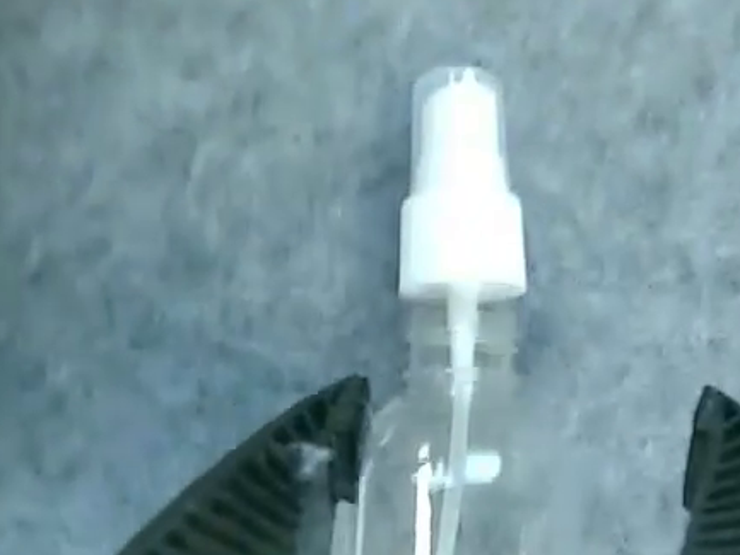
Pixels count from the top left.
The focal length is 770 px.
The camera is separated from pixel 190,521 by 91 mm.
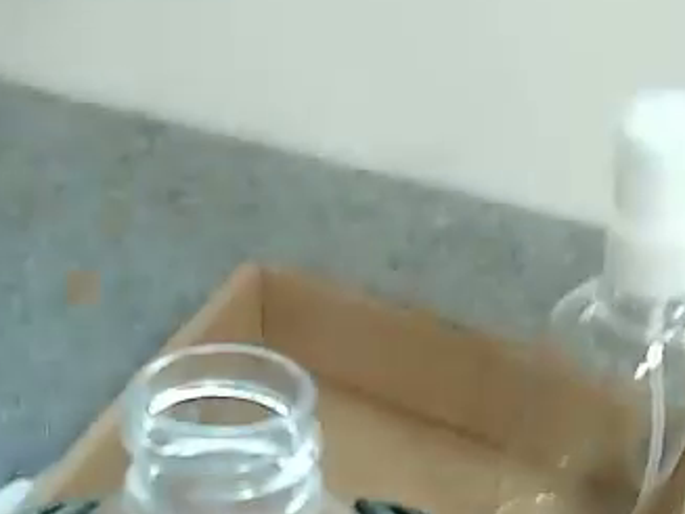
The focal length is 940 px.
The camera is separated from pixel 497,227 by 424 mm.
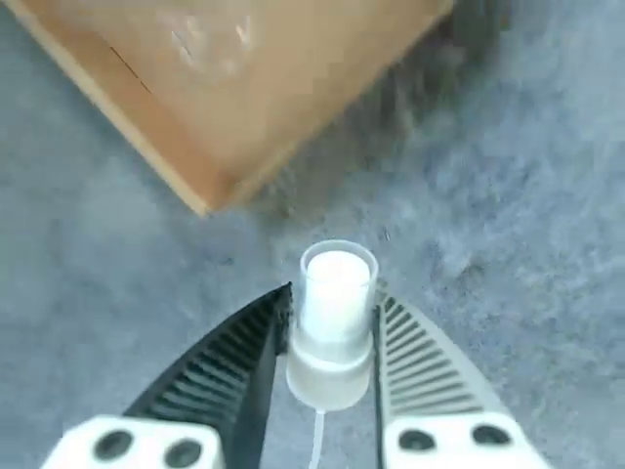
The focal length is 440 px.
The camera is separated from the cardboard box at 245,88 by 197 mm.
